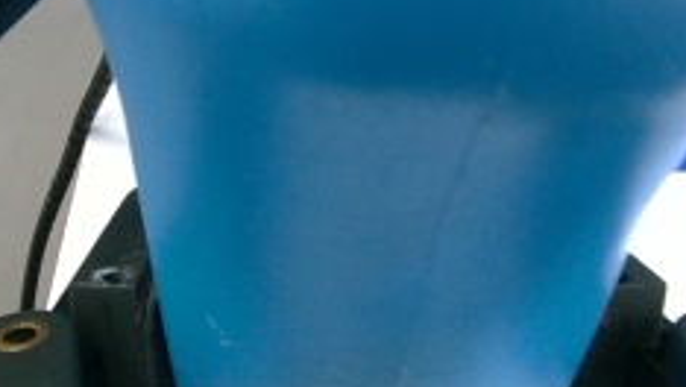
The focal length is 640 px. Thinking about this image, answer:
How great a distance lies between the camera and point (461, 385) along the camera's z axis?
6.4 centimetres

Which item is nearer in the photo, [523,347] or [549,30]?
[549,30]

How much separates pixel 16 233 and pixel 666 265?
1.041 meters

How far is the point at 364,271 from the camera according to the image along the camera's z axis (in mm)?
52

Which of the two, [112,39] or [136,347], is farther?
[136,347]

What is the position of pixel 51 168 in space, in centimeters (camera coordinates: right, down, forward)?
(-56.8, -4.8, 118.8)

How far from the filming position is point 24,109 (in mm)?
1277

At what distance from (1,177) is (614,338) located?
1.273 metres

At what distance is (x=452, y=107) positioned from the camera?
0.041 m

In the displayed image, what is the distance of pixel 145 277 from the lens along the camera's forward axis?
0.246ft

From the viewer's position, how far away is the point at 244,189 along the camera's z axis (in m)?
0.047

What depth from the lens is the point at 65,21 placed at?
4.912ft

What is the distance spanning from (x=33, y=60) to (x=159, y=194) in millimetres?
1527

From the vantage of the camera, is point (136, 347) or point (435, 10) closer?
point (435, 10)

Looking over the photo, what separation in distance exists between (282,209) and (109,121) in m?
0.365

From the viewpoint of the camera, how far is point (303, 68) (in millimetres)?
39

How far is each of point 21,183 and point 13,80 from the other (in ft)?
1.025

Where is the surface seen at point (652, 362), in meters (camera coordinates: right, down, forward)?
(0.036, 0.020, 0.078)

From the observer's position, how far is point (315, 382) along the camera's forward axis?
62mm

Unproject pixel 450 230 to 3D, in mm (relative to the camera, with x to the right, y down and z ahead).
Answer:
(8, 3, 49)
